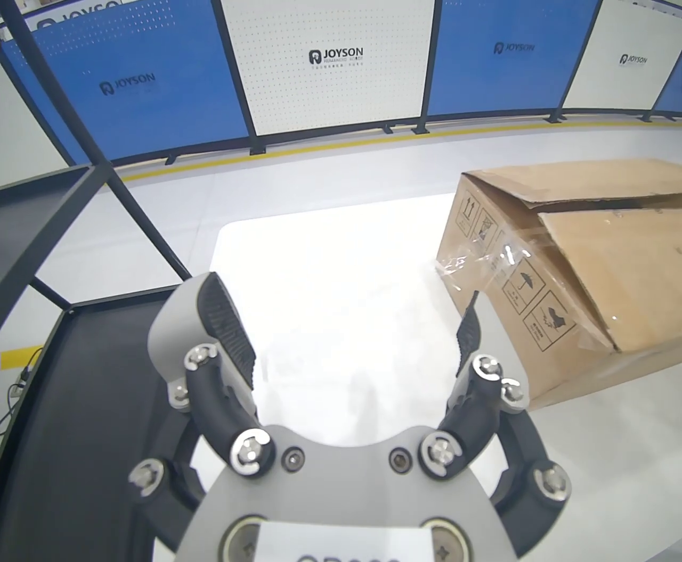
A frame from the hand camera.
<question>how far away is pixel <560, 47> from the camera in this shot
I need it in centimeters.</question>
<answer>Approx. 193.3cm</answer>
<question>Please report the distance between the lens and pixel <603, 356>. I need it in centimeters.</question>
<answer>Approx. 15.9cm</answer>
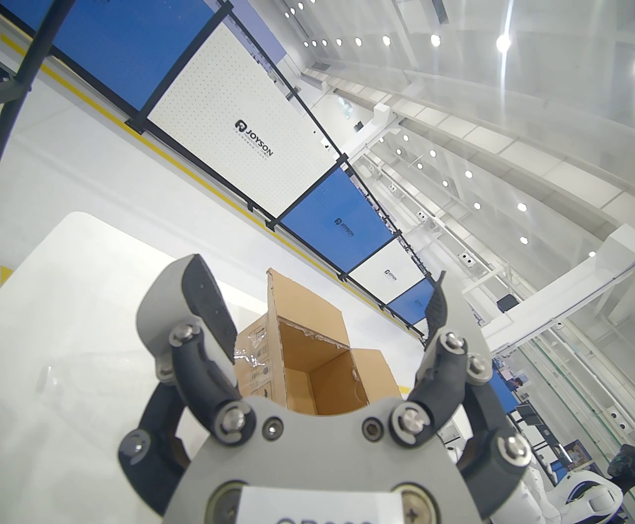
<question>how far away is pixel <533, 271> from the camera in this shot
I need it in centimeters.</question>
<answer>Approx. 602.6cm</answer>
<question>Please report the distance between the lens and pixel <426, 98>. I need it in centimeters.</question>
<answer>Approx. 615.6cm</answer>
